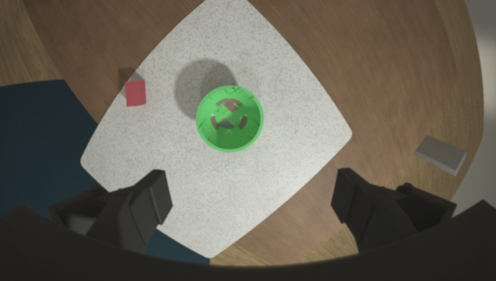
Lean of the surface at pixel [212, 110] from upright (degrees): 34
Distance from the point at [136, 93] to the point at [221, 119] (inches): 5.5
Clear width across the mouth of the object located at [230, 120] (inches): 3.4
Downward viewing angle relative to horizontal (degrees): 71
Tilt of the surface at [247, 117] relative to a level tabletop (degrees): 56
